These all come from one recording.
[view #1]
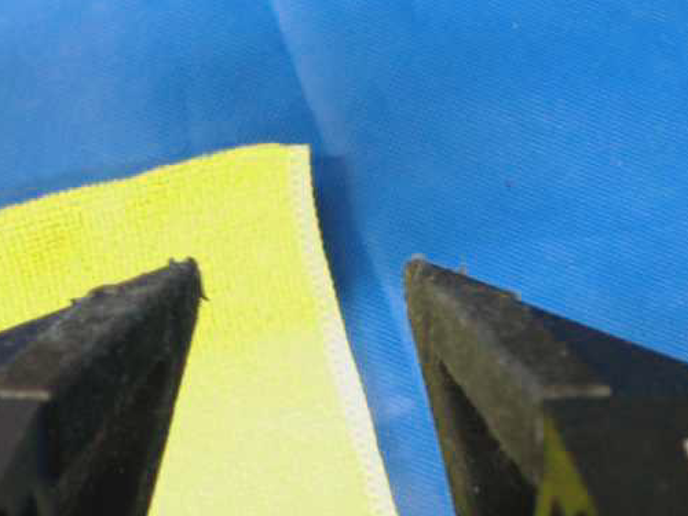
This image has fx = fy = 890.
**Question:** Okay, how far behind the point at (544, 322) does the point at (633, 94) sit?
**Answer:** 0.150 m.

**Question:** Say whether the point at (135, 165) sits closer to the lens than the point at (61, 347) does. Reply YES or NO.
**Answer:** NO.

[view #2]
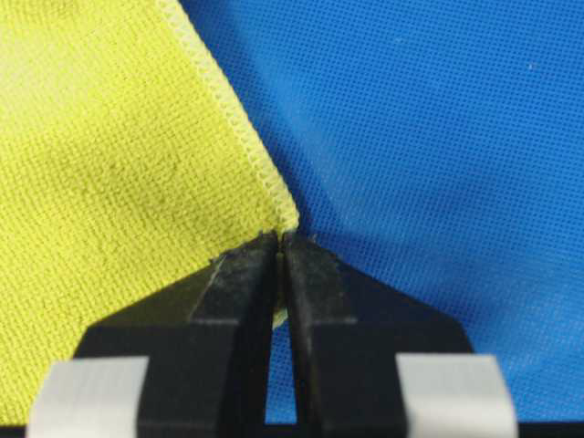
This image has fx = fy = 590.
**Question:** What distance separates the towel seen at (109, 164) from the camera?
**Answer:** 0.150 m.

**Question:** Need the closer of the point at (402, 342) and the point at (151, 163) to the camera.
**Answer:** The point at (402, 342).

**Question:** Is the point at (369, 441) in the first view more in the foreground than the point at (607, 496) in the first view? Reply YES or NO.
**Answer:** NO.

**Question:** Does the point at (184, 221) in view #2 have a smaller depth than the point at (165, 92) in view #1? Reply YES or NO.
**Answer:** YES.

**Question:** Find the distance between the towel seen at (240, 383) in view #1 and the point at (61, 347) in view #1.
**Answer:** 0.136 m.

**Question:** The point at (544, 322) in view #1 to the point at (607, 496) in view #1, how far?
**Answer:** 0.038 m.

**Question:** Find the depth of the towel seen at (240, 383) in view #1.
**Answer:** 0.235 m.

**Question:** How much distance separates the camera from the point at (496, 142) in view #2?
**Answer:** 0.167 m.

